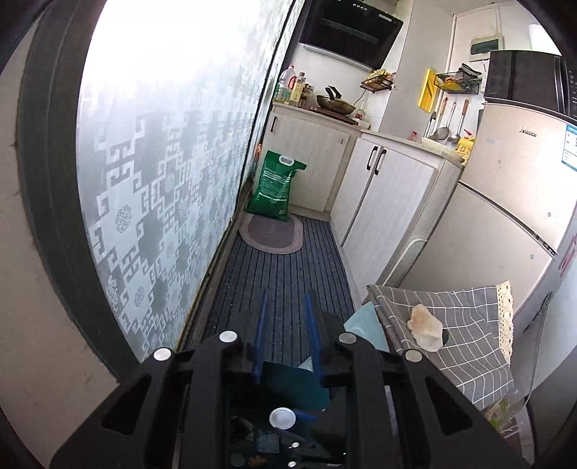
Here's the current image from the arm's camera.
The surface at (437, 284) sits 54 centimeters from the camera.
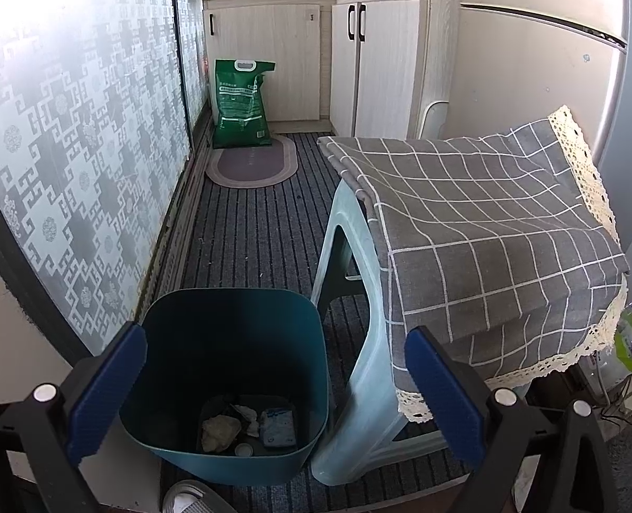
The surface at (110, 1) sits 33 centimeters from the camera.
